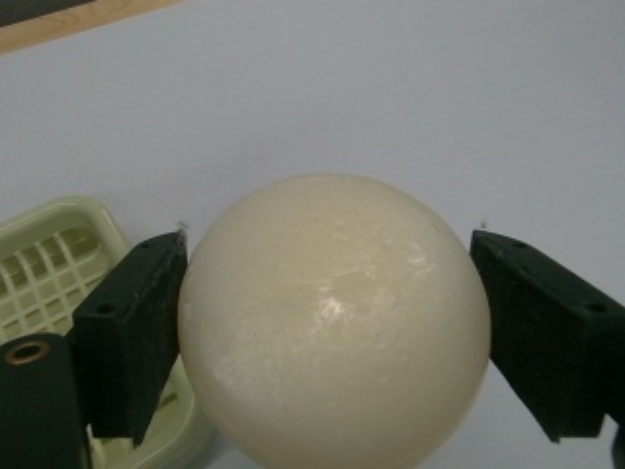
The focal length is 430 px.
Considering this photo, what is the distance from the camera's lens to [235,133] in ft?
0.829

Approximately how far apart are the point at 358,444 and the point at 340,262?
3.0 centimetres

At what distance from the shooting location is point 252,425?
0.070 meters

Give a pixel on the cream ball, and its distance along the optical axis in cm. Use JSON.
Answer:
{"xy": [334, 323], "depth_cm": 7.3}

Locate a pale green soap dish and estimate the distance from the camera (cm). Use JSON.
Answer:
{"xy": [16, 294], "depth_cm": 17.3}

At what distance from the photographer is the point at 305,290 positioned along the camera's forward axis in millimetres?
76

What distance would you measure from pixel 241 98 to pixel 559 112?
20.6cm

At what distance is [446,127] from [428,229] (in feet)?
0.666

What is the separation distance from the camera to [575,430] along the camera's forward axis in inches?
2.89

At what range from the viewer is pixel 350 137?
258 millimetres

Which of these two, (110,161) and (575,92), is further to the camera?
(575,92)

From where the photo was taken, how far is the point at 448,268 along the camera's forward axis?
82mm

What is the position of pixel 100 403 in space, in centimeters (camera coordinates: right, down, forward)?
(-3.5, 2.8, 6.7)

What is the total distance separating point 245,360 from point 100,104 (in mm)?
246

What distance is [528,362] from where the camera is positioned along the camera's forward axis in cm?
8.1

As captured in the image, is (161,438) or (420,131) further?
(420,131)

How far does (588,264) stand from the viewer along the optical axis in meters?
0.223

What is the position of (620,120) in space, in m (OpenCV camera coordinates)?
(0.196, -0.073, 0.284)

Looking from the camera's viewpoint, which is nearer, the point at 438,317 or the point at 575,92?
the point at 438,317
